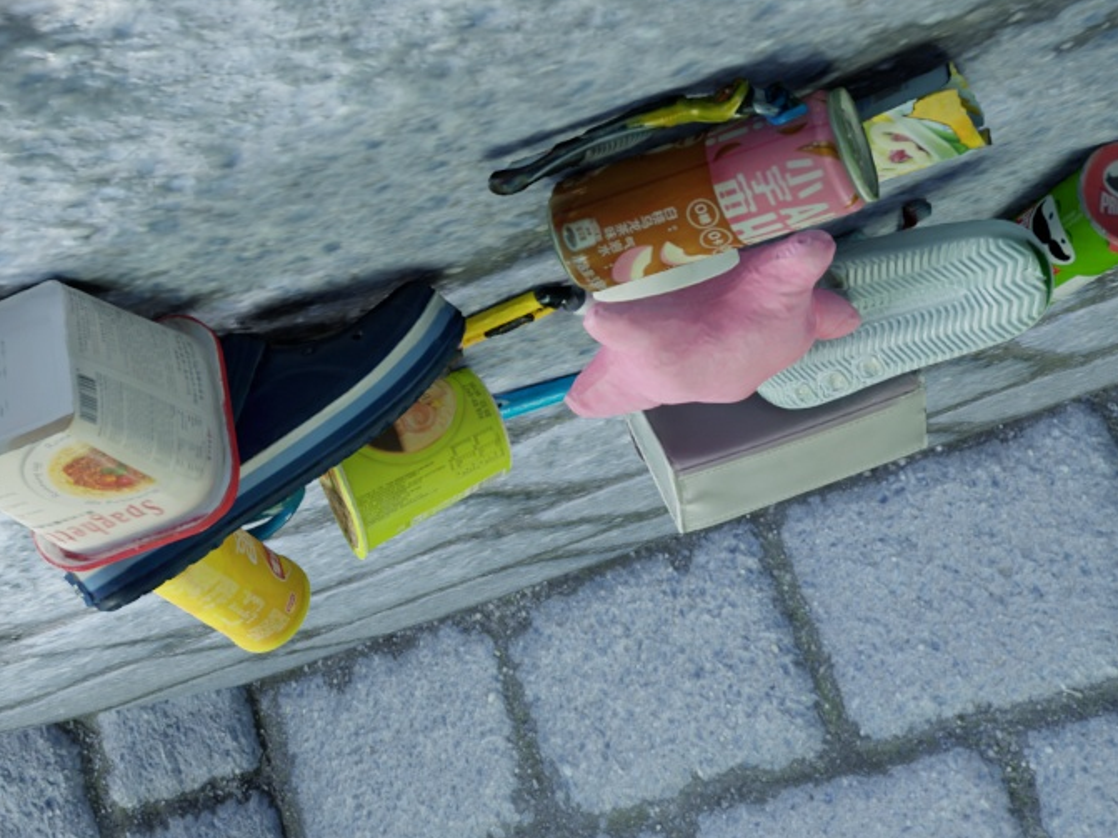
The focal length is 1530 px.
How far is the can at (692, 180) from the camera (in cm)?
71.8
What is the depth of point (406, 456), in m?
1.003
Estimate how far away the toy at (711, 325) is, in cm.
96.8
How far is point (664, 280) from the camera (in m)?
0.867
